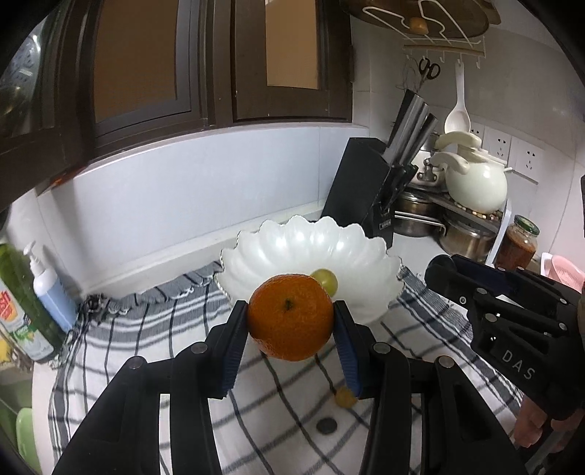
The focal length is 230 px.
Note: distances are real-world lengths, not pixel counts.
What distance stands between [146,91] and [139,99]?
0.076 ft

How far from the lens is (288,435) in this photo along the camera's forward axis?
178 mm

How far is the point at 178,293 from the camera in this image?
0.357m

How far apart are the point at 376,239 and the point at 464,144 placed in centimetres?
26.9

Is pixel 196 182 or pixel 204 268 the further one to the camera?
pixel 204 268

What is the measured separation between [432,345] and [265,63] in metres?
0.607

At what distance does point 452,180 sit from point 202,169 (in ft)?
1.615

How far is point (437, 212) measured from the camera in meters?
0.454

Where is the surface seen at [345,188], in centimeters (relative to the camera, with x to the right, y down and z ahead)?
(11.0, -11.9, 42.4)

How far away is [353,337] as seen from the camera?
0.258 ft

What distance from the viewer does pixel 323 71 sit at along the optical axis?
0.451 metres

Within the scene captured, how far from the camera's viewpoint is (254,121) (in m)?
0.420

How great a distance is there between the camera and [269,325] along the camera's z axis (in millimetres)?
95

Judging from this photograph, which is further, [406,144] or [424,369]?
[406,144]

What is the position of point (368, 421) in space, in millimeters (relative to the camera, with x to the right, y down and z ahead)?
(87, 193, 184)

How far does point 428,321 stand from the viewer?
29.5 cm

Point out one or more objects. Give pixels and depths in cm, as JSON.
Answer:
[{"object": "white bowl", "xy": [311, 249], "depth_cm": 43.5}, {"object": "checked cloth", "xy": [154, 351], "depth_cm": 25.8}, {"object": "orange", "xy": [291, 316], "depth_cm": 9.4}]

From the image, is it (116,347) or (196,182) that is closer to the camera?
(116,347)
